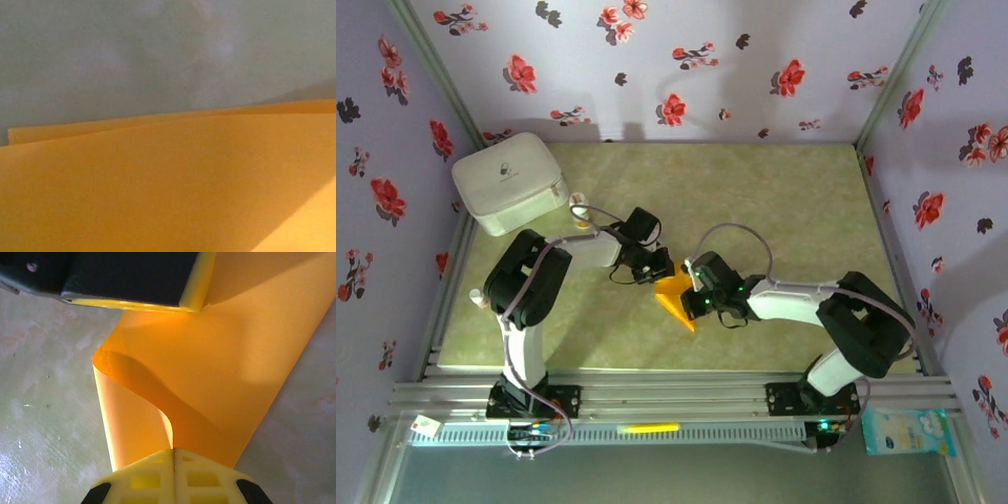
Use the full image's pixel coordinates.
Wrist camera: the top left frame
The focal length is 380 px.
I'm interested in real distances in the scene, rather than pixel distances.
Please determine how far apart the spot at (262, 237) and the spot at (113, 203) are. Around 4.5 centimetres
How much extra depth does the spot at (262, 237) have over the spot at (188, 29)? Around 2.8 centimetres
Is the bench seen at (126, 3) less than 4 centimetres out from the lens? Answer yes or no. No
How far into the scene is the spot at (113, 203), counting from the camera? Around 7.0 centimetres
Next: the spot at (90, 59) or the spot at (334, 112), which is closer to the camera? The spot at (90, 59)
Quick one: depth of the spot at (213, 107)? Around 7.7 centimetres
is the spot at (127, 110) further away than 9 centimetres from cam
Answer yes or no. No
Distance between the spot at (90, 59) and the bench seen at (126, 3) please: Around 1.0 centimetres
